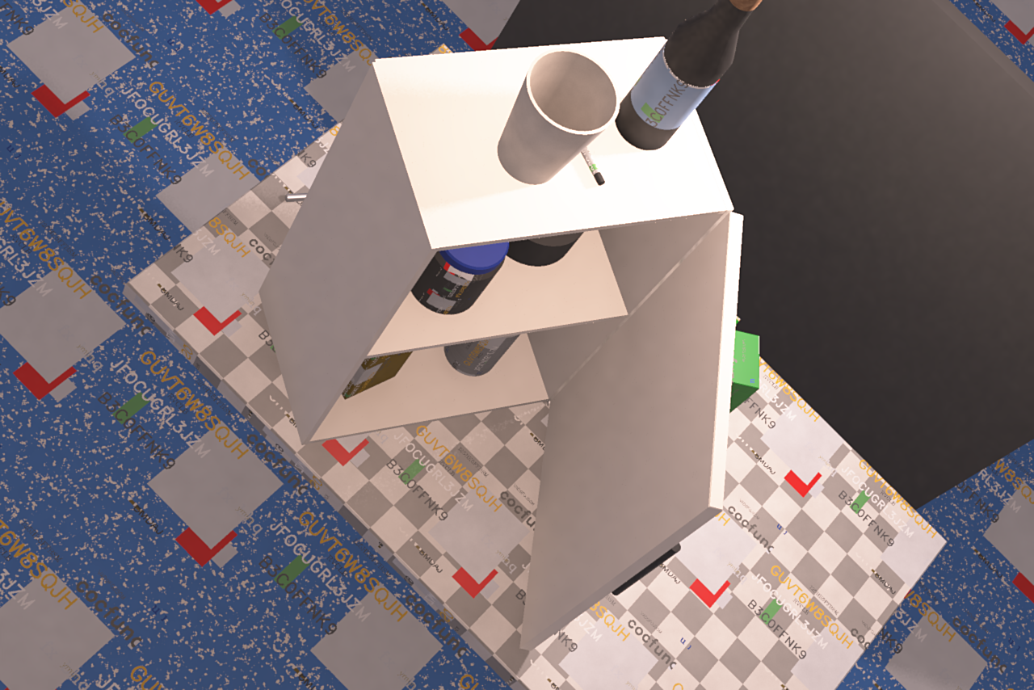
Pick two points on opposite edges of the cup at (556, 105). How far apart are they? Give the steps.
Physical size ~ 12.9 cm
Edges: (499, 159), (601, 64)
Size in the image = sqrt((601 - 499)**2 + (159 - 64)**2) = 139 px
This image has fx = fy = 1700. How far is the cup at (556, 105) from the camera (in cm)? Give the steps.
Distance = focal length * physical size / size in the image = 1700 * 12.9 / 139 = 157.8 cm
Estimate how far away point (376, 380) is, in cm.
196.8
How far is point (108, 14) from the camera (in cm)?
310.3
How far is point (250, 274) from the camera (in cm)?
200.0
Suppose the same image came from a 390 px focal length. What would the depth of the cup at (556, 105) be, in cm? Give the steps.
Distance = focal length * physical size / size in the image = 390 * 12.9 / 139 = 36.2 cm
